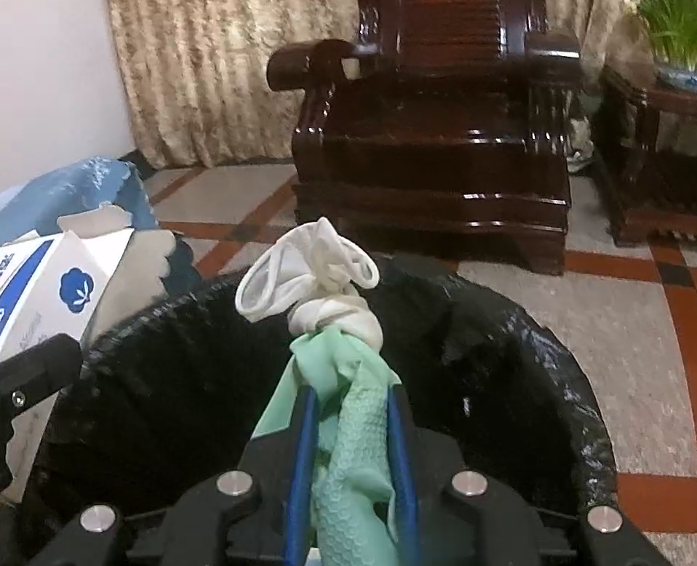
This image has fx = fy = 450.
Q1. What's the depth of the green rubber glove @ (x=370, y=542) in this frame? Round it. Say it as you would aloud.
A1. Three inches

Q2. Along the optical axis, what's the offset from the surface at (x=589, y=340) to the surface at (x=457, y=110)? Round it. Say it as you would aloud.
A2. Sixteen inches

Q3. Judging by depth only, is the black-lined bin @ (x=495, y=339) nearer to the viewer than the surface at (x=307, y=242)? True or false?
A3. False

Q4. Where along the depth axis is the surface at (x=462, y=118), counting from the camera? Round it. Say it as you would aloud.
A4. Forty-eight inches

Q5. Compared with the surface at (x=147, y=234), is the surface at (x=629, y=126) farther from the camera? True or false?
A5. True

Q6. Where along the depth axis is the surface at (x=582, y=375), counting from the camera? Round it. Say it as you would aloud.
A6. Eight inches

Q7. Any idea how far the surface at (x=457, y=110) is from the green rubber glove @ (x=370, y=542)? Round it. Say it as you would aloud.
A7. Fifty-five inches

